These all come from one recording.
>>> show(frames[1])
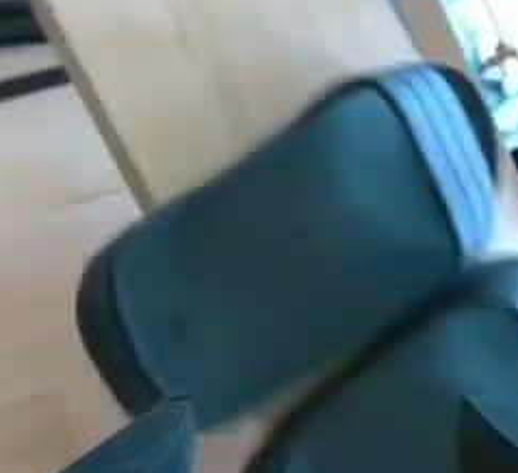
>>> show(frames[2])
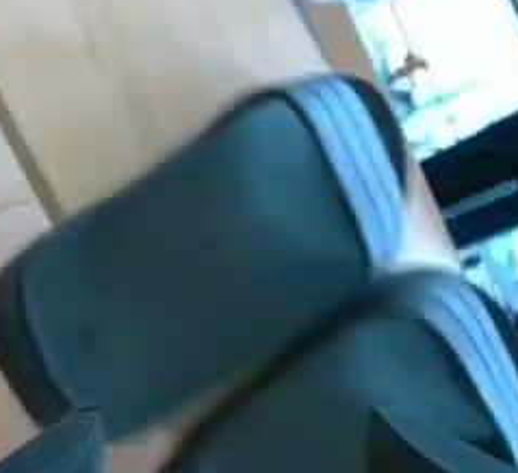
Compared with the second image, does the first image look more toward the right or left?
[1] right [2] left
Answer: 2
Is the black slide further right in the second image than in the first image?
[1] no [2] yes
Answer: 1
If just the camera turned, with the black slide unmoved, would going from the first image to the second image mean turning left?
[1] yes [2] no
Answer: 2
